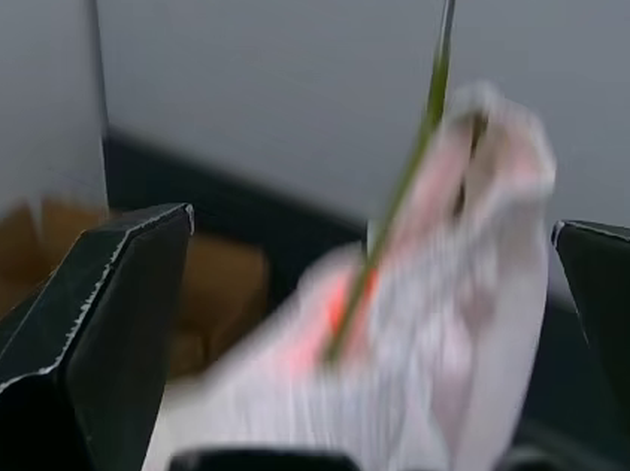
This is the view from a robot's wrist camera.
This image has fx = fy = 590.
Of point [111, 291] and point [584, 307], the one sitting further away is point [584, 307].
Of point [175, 273] and point [30, 382], the one sitting further away is point [175, 273].
Point [21, 331] lies at roughly 2.5 inches from the camera.
Point [88, 467] lies at roughly 2.6 inches from the camera.
The vector from point [584, 307] to point [175, 273] has a length of 2.6 inches.
Relative to the camera, point [623, 349] sits at a depth of 3.3 inches.
A string stretched from point [623, 349] to point [111, 291] would measure 2.7 inches.
A straight line from point [21, 331] to point [88, 467] would be 0.6 inches long.
